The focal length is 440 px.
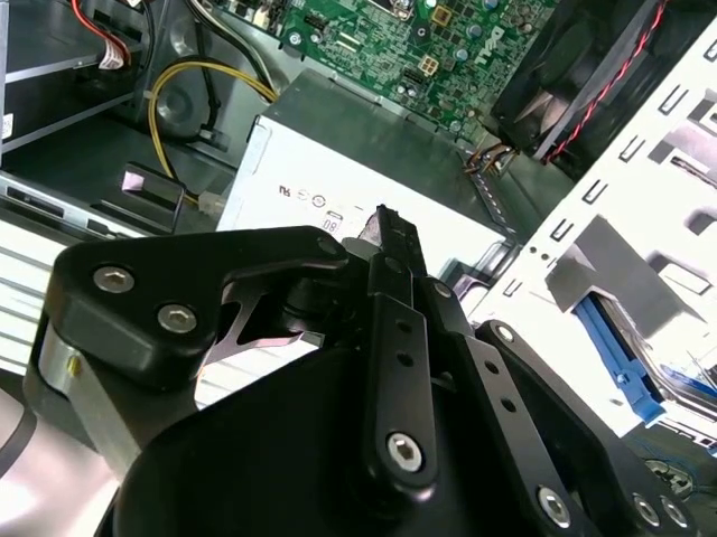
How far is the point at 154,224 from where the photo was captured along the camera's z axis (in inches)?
8.92

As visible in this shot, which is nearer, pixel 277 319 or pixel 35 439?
pixel 277 319

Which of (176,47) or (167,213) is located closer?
(167,213)

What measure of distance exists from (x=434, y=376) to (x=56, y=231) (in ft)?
0.697

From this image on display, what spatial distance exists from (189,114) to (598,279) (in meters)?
0.365

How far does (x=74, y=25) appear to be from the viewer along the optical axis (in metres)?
0.269

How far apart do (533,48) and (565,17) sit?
0.024 metres

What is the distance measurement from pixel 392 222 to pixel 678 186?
33.2 cm

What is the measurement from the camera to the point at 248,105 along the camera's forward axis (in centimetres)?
34.0

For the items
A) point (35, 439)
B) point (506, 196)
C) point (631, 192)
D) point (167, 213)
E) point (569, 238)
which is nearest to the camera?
point (569, 238)

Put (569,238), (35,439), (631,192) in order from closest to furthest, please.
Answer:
(569,238) < (631,192) < (35,439)

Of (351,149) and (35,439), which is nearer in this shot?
(351,149)

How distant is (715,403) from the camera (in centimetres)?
31.0

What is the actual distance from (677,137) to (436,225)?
250 millimetres

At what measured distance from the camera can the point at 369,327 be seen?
0.290 feet

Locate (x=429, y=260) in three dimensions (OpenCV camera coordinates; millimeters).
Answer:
(38, -3, 232)

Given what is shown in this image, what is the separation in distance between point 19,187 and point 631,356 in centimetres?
38.9

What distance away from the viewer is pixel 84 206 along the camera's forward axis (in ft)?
0.711

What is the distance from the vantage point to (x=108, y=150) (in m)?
0.296

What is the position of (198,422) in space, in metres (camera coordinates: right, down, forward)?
(-0.023, 0.023, 0.064)

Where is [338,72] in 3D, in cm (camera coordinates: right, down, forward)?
(-1.3, -14.0, 32.0)

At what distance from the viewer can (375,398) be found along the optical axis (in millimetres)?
69

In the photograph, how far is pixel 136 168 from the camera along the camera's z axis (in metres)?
0.216
